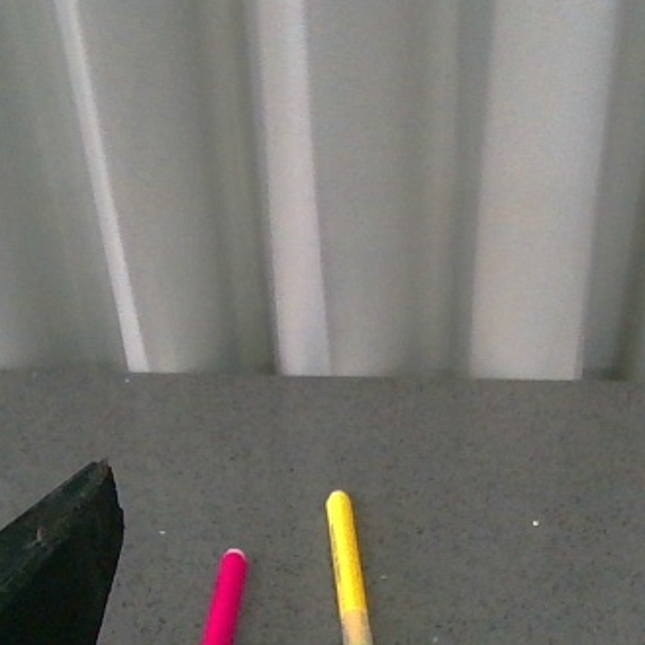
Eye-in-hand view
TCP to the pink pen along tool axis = 0.196 m.
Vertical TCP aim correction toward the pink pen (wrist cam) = Down.
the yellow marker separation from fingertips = 0.368 m.
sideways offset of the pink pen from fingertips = Left 0.087 m.
